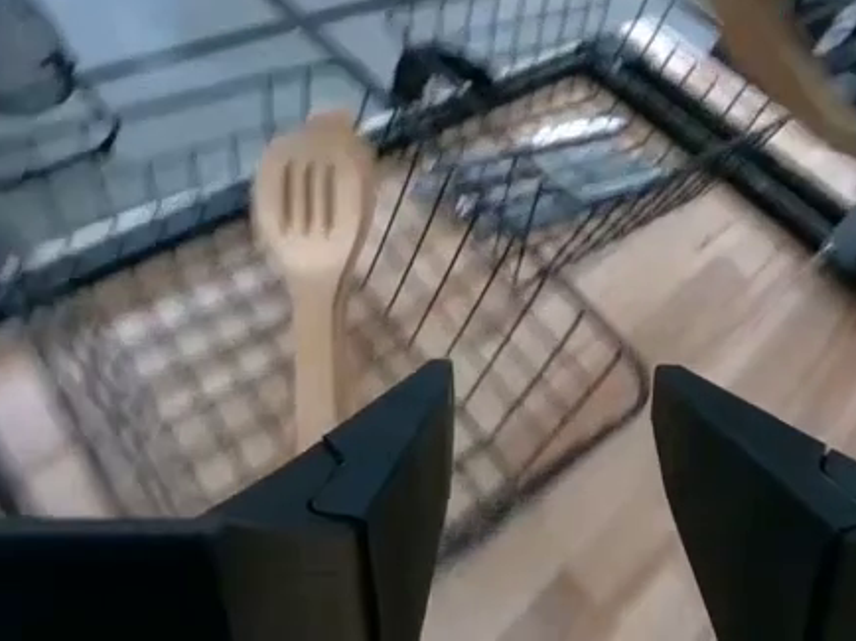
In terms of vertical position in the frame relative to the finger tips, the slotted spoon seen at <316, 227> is further up.
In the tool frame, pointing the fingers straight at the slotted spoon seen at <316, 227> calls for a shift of 12.0 cm to the left and 3.9 cm down.
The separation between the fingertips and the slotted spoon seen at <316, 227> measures 30.0 cm.
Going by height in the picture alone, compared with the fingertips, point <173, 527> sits lower.
